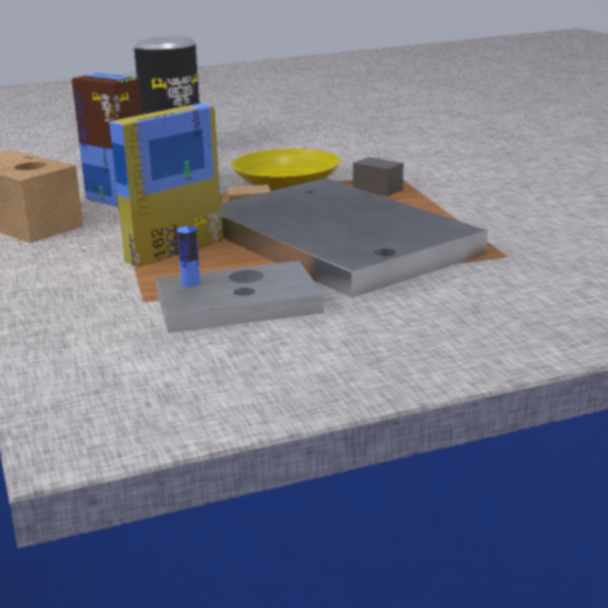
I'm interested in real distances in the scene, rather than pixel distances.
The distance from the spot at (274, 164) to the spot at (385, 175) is 138 millimetres.
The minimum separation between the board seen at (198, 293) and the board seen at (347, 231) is 6 millimetres.
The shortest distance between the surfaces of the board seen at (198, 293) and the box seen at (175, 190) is 61 millimetres.
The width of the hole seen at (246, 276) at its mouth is 25 millimetres.
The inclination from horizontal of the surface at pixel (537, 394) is 90 deg.
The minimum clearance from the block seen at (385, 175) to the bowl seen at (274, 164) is 16 millimetres.
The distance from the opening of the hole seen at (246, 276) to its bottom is 8 millimetres.
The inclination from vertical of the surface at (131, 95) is 0 deg.
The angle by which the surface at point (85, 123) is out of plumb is 0 deg.
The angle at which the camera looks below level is 23 deg.
